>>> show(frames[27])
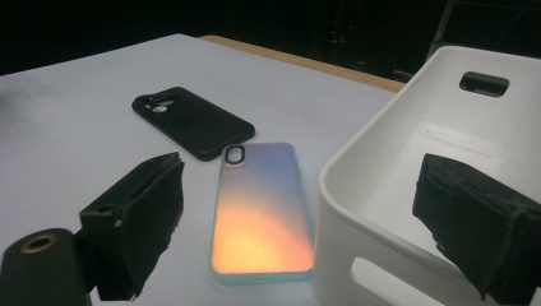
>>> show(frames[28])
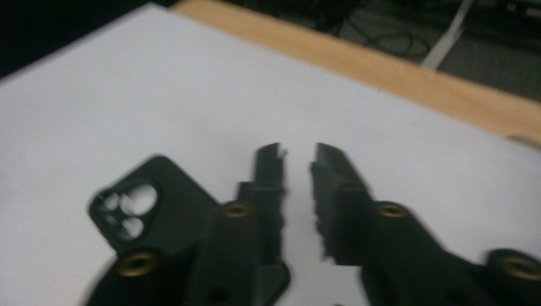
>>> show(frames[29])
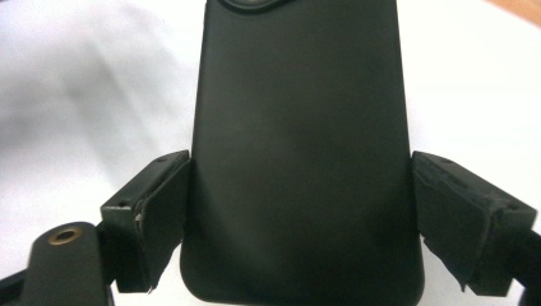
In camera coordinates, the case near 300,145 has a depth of 3.4 inches.
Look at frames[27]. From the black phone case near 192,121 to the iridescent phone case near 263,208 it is 5.9 inches.
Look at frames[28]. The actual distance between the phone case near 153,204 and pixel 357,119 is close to 8.1 inches.
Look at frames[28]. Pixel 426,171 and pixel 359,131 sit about 2.7 inches from each other.
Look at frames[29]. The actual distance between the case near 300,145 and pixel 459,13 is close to 11.9 inches.
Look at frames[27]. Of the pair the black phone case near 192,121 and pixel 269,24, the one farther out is pixel 269,24.
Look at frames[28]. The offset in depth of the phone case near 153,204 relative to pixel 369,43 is -48.2 inches.
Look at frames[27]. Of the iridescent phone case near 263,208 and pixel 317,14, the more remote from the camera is pixel 317,14.
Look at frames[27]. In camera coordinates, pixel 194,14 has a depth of 56.4 inches.
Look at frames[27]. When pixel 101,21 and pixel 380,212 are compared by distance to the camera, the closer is pixel 380,212.
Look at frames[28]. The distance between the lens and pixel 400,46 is 55.4 inches.
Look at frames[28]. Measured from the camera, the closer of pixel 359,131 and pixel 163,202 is pixel 163,202.
